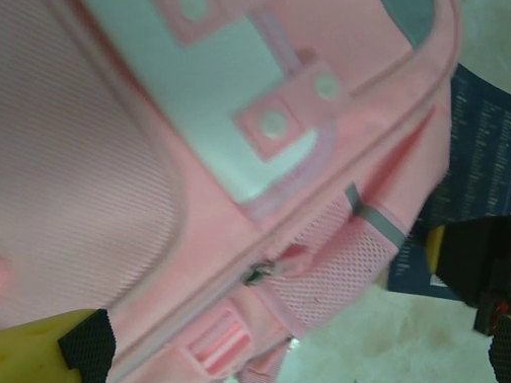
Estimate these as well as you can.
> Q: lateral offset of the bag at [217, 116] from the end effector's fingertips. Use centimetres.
3.6 left
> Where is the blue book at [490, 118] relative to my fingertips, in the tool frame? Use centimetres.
16.3 right; 2.5 down; 26.9 forward
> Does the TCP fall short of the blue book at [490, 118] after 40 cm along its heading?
no
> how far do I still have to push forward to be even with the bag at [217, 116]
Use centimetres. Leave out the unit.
9.6
